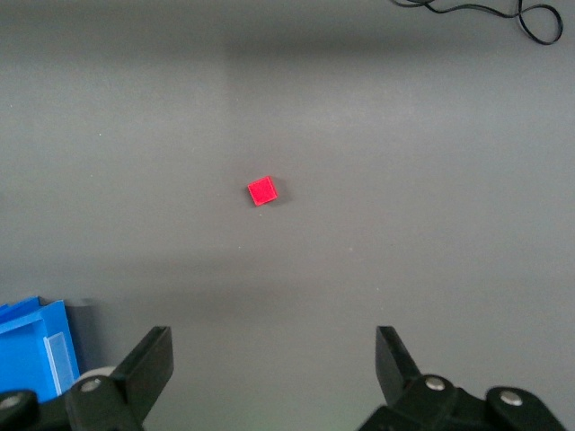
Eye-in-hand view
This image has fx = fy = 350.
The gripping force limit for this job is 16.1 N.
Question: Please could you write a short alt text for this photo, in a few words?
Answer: Robot gripper above small red cube on grey surface

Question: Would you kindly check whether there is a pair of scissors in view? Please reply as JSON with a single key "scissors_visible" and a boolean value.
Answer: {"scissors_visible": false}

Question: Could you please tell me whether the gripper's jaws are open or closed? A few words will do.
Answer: Open, spread apart

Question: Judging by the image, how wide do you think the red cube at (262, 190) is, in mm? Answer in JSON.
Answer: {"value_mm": 43}

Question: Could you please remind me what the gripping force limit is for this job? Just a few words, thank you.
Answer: 16.1 N

